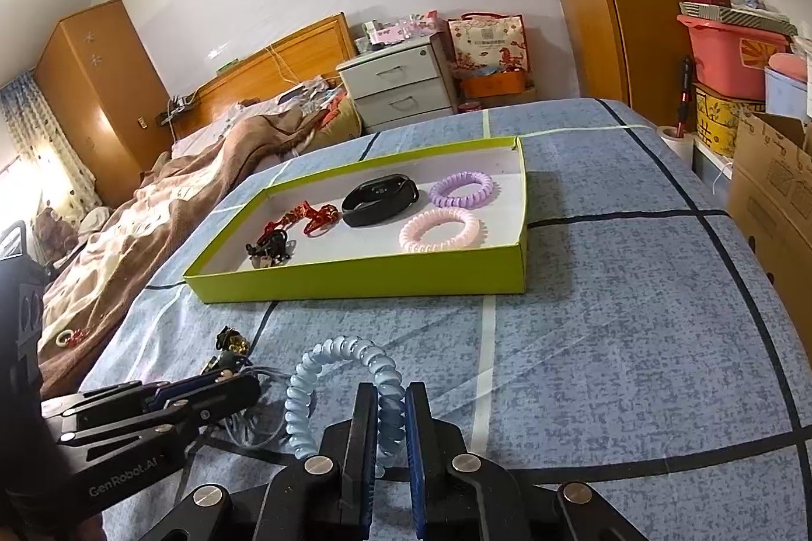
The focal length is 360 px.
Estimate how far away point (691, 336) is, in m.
0.125
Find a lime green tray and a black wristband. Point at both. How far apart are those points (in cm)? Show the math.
Lime green tray: at (342, 264), depth ≈ 20.7 cm
Black wristband: at (394, 201), depth ≈ 27.6 cm
Offset across the image ≈ 6.6 cm
Depth offset = 27.6 − 20.7 = 6.9 cm
Straight-line distance = √(offset across the image² + depth offset²) = √(6.6² + 6.9²) = 9.5 cm
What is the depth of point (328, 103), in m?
1.389
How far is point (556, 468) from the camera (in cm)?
11.6
